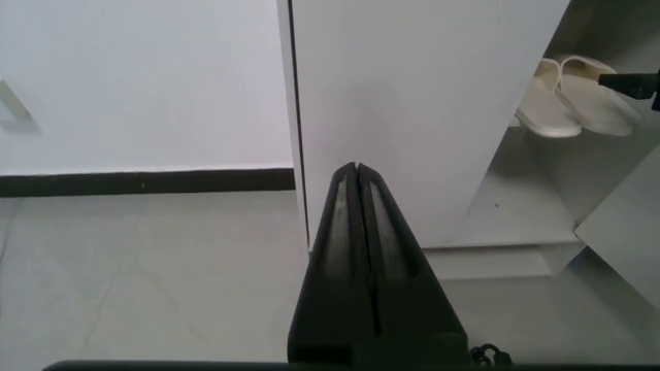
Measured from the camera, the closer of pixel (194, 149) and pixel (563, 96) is pixel (563, 96).
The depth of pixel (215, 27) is 460 mm.
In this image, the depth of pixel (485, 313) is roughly 538 mm.
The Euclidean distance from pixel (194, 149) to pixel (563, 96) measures 569 mm.
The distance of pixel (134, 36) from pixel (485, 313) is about 678 mm.
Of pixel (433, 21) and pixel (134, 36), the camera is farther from pixel (134, 36).
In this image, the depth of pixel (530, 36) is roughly 253 mm.
